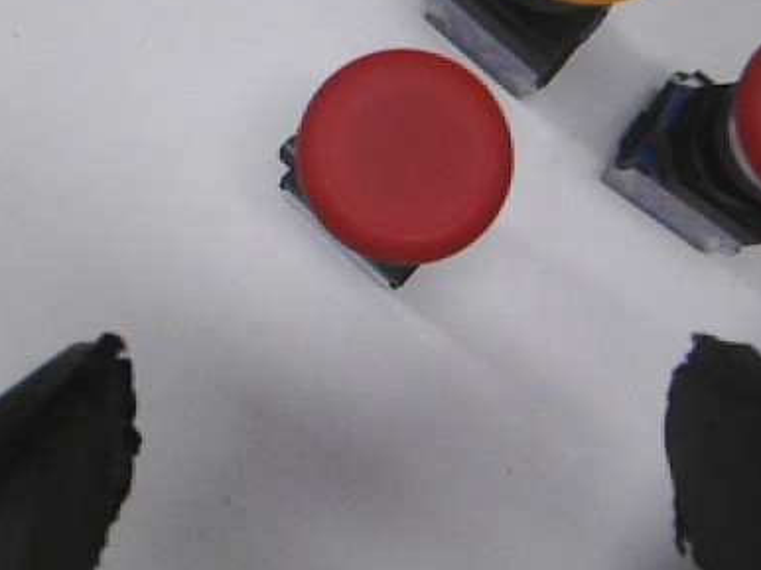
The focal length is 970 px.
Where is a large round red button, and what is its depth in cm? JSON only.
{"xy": [401, 146], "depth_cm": 16.8}
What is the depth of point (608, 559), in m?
0.24
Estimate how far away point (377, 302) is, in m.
0.24
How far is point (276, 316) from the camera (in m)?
0.24
